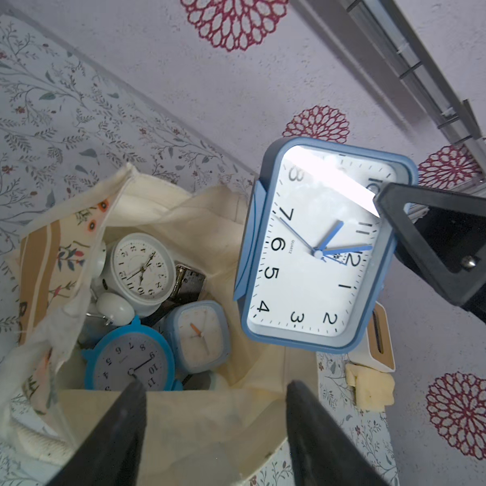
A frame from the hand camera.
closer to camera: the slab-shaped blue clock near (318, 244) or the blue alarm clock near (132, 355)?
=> the slab-shaped blue clock
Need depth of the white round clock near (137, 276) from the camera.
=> 36.7 centimetres
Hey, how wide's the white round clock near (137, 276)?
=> 10.0 centimetres
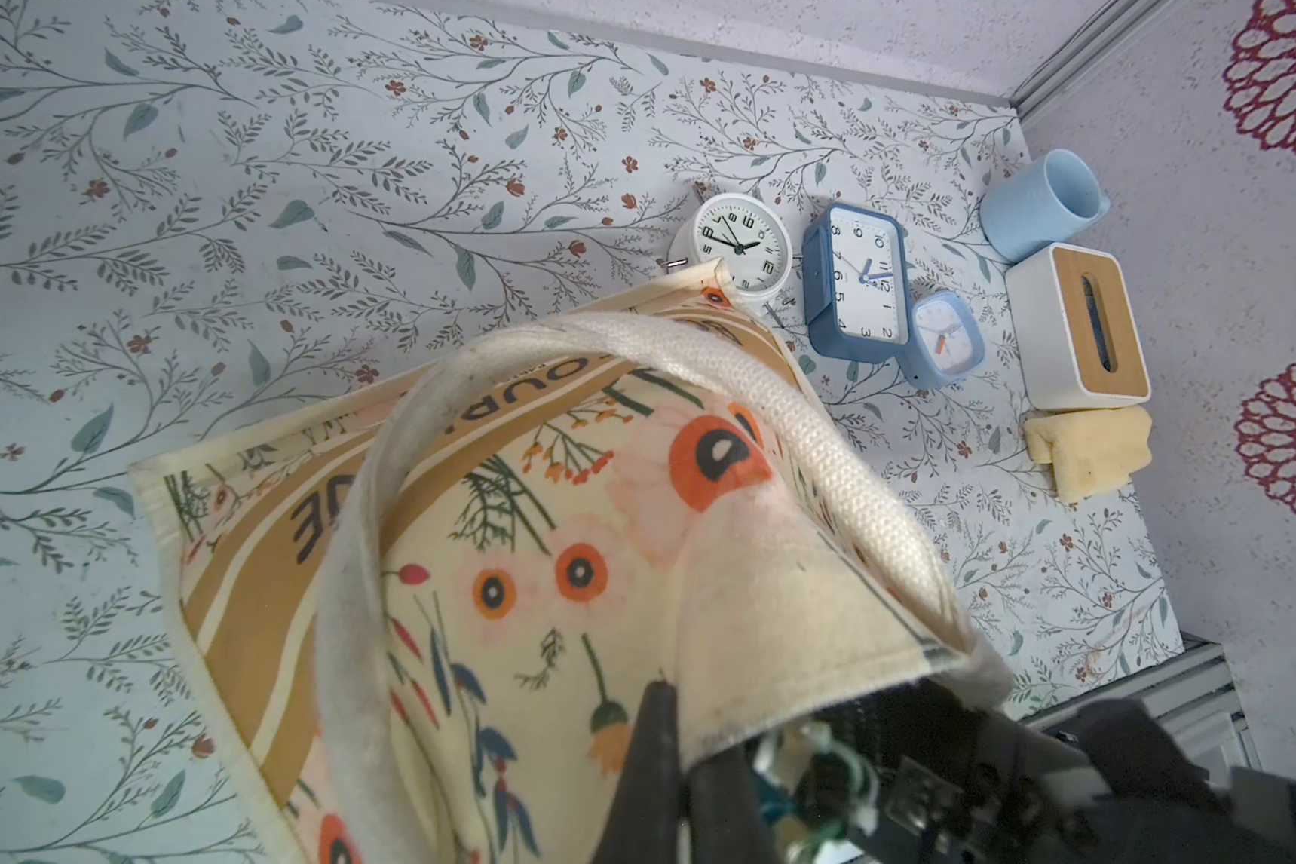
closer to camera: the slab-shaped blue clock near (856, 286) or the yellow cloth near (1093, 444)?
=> the slab-shaped blue clock
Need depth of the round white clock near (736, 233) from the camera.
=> 45.3 centimetres
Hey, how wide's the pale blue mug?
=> 8.9 centimetres
